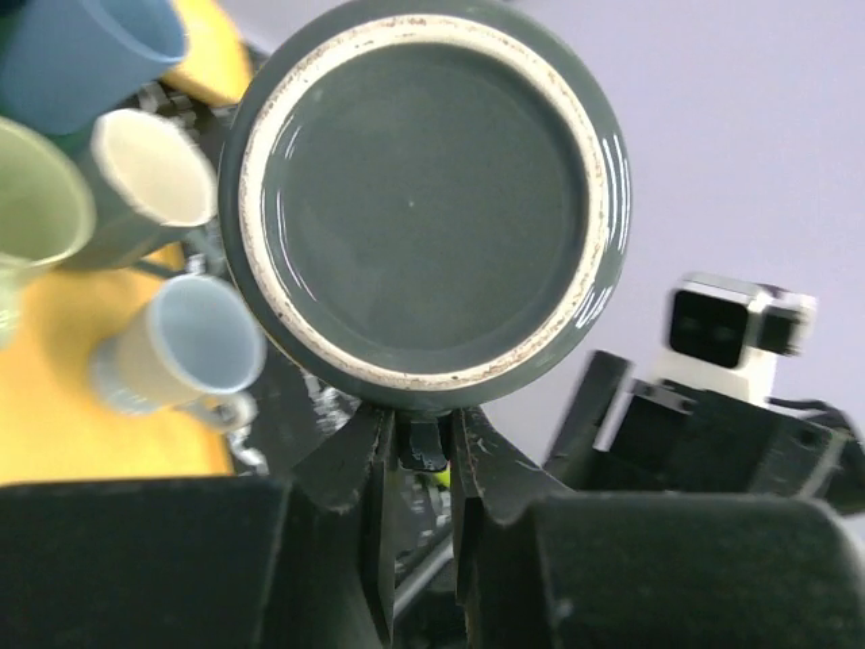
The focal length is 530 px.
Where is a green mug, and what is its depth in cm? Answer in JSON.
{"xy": [46, 202], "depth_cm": 31.3}
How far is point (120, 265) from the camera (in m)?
0.375
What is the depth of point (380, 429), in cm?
10.4
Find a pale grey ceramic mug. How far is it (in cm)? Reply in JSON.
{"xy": [191, 352], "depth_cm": 39.8}
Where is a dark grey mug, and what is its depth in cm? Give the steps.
Position in the image: (152, 181)
Edge pixels: (137, 261), (152, 115)
Apparent span = √((152 − 137)² + (261 − 115)²) = 147 px
Real span ≈ 9.9 cm
Depth = focal length × real span / apparent span = 530 × 9.9 / 147 = 35.7 cm
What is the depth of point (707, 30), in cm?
69.2
